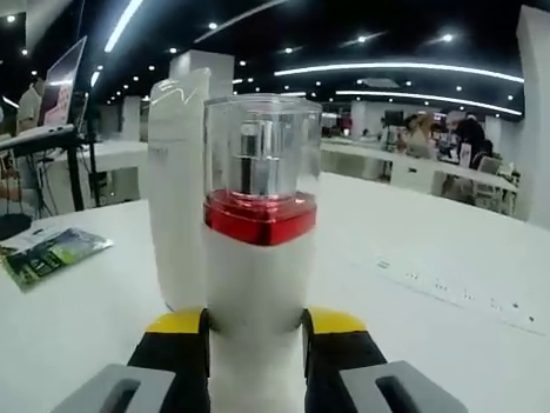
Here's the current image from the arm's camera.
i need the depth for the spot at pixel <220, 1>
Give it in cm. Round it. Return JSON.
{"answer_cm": 246}

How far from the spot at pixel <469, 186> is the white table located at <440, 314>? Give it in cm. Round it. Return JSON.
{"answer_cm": 331}

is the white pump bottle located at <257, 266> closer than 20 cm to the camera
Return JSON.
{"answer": true}

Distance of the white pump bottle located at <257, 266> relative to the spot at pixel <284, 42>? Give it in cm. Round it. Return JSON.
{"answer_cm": 478}

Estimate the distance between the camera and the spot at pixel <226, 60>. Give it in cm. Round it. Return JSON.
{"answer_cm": 426}

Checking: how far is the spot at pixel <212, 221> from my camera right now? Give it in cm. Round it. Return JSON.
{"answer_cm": 9}

